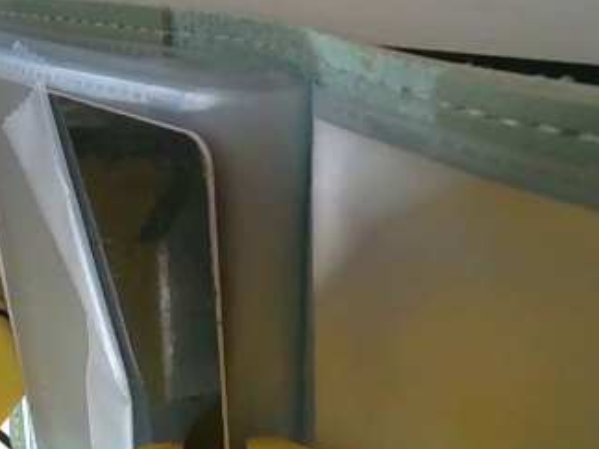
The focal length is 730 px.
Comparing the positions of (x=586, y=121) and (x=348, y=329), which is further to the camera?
(x=348, y=329)

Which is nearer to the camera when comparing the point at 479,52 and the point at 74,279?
the point at 479,52

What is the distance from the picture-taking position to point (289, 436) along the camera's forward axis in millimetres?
91

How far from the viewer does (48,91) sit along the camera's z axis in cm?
8.8

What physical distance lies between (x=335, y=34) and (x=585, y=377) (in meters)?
0.04

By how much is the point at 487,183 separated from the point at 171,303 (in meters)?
0.04

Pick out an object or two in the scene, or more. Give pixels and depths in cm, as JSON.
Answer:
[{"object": "credit card", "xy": [145, 259], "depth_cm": 8.5}]

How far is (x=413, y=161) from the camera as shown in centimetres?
7.5

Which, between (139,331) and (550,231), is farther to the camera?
(139,331)

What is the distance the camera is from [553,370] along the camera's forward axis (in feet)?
0.24

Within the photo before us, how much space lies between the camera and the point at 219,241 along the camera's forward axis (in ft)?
0.26

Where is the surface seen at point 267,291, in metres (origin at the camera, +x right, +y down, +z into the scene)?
(-0.004, 0.007, 0.082)

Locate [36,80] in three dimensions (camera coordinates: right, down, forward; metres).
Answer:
(-0.034, -0.018, 0.089)

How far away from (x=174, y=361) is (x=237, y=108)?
0.109 ft

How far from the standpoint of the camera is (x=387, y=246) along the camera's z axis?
7.9cm

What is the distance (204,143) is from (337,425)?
3.9 centimetres

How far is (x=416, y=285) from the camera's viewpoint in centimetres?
7.8

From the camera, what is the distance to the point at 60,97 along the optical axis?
87 millimetres
